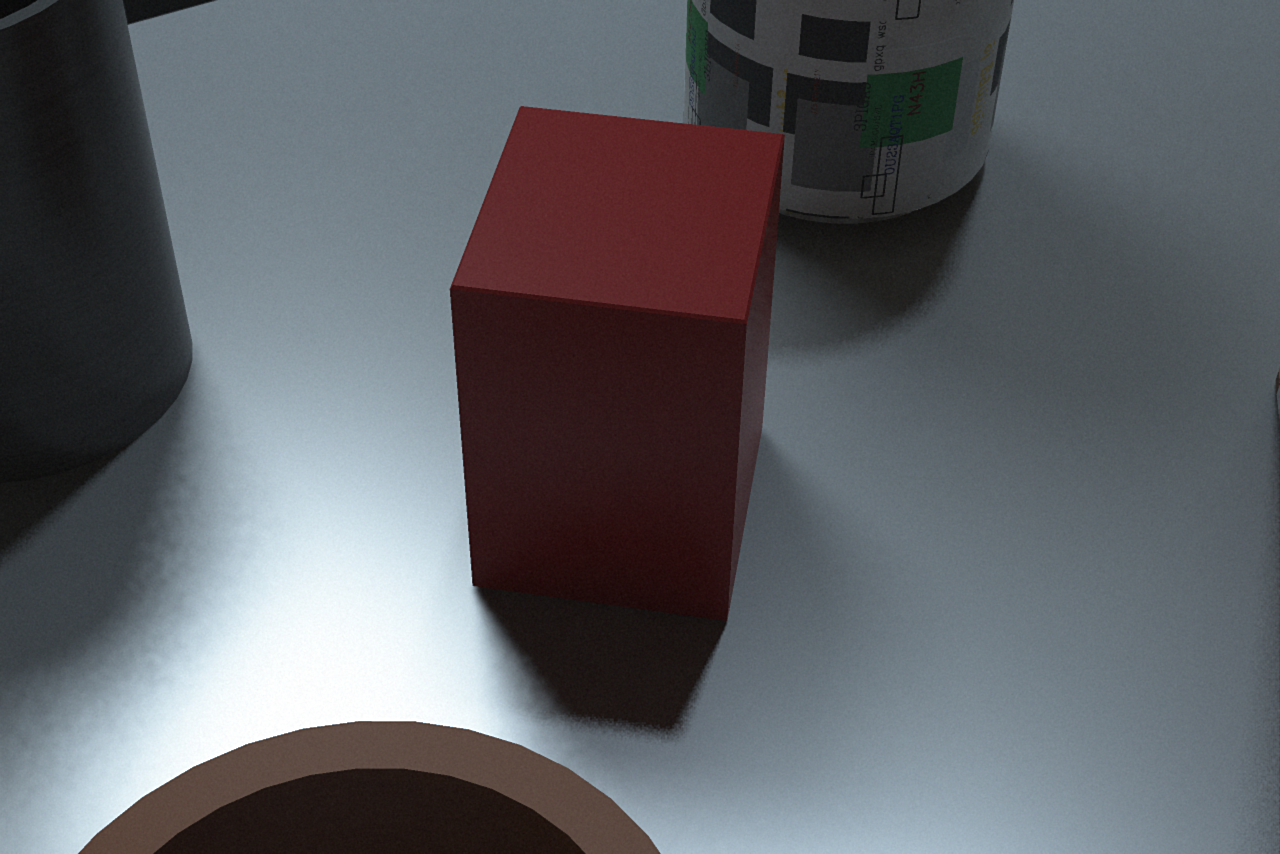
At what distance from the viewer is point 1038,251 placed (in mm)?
431

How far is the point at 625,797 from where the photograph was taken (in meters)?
0.32

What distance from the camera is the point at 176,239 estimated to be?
0.43 m

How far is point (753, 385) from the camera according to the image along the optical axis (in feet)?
1.11

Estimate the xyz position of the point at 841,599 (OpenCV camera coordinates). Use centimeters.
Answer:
(3.8, 3.3, 35.5)

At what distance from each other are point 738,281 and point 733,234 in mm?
12

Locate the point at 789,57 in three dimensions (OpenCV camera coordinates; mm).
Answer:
(32, -79, 404)

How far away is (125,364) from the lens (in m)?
0.37

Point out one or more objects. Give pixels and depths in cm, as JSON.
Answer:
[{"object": "block", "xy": [616, 358], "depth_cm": 30.9}]

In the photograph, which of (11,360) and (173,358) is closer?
(11,360)

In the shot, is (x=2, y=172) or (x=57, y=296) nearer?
(x=2, y=172)

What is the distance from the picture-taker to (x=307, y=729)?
272 mm

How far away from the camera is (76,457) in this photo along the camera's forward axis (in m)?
0.38

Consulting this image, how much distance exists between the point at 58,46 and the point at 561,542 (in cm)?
12.3

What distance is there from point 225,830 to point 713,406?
10.4 cm

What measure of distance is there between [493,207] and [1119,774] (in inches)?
5.74

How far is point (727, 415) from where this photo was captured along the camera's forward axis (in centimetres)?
31.4

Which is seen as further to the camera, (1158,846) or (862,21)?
(862,21)
